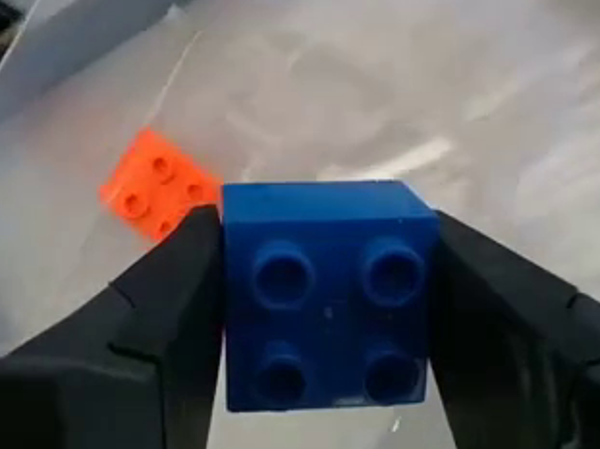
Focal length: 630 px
Input: Is it correct to say that the orange block at (159,185) sits nearer to the camera than the blue block at (327,290)?
Output: no
Input: Starting at the middle of the photo, does the path to the orange block at (159,185) head towards or away from the left border?
Output: towards
Input: Would the orange block at (159,185) sit on the right once the photo is rotated through 180 degrees?
Output: yes
Input: If a depth image from this camera shows near things brighter, would the orange block at (159,185) appear darker than the blue block at (327,290)?
Output: yes
